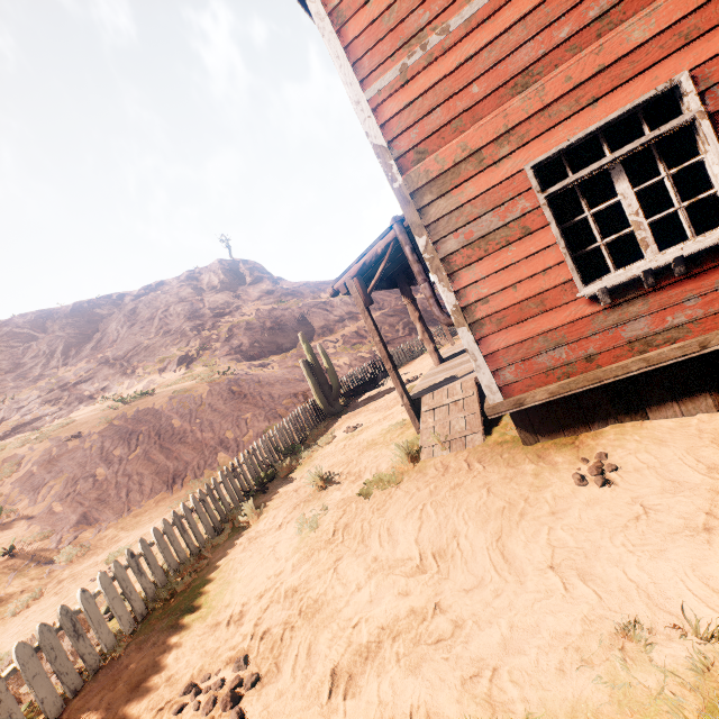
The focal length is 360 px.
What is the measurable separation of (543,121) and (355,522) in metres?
5.09

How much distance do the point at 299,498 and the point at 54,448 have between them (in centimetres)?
1425

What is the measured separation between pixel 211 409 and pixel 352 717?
48.0 feet

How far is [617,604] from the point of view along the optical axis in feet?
7.99

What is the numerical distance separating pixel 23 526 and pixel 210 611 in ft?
35.5

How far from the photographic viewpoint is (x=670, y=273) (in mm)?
3551

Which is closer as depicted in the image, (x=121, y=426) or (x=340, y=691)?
(x=340, y=691)

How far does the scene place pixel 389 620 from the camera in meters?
3.20

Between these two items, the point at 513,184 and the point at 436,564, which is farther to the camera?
the point at 513,184

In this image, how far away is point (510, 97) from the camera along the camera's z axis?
374 centimetres

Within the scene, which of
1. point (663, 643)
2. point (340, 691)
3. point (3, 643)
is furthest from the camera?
point (3, 643)

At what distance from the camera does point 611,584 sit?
2.59m

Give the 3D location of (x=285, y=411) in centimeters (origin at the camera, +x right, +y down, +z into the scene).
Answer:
(-311, 221, 1520)

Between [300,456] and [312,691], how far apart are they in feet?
21.6

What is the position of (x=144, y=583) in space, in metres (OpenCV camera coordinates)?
(-3.00, 3.13, 5.02)

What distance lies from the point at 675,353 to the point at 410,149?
3556 millimetres

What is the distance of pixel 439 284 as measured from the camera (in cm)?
438

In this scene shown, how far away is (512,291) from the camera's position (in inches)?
162

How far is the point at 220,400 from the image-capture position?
16281 mm

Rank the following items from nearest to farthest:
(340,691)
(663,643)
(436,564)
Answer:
(663,643)
(340,691)
(436,564)

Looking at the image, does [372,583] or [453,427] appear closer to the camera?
[372,583]

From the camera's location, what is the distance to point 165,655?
3990 millimetres

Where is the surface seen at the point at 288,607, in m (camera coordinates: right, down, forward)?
(-0.79, 2.75, 4.00)
